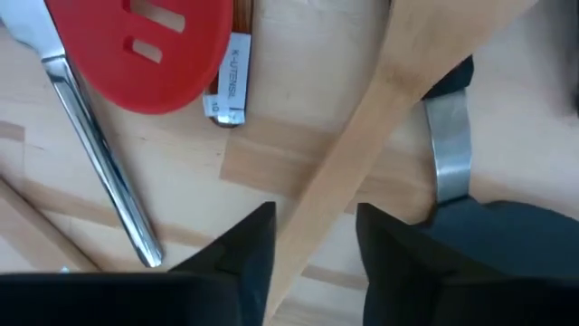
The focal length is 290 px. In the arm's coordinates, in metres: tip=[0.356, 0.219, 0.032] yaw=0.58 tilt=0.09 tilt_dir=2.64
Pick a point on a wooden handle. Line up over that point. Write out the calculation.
Wooden handle: at (29, 232)
Going straight down, the gripper lands at: (314, 183)
Error right in the picture ≈ -0.151 m
Error up in the picture ≈ -0.029 m
Picture right, in the arm's axes = (cos(yaw), sin(yaw)) = (cos(0.58), sin(0.58)) = (0.836, 0.548)
Picture up, in the arm's axes = (-sin(yaw), cos(yaw)) = (-0.548, 0.836)
Move = error right × picture right + error up × picture up = -0.151 × (0.836, 0.548) + (-0.029) × (-0.548, 0.836) = (-0.110, -0.107) m
New position = tip + move = (0.356, 0.219) + (-0.110, -0.107) = (0.246, 0.112) m
Distance to move = √((-0.110)² + (-0.107)²) = 0.153 m
Already lined up (within 0.02 m)? 0.153 ≥ 0.02, so no
